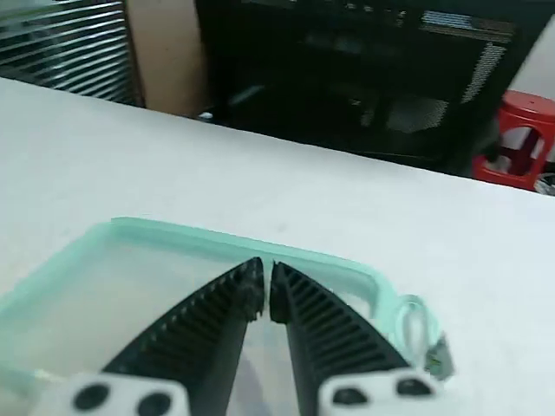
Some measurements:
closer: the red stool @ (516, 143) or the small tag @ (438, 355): the small tag
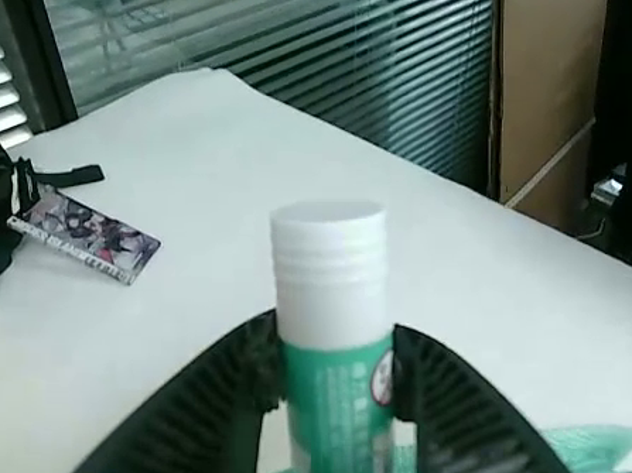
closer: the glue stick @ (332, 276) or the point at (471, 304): the glue stick @ (332, 276)
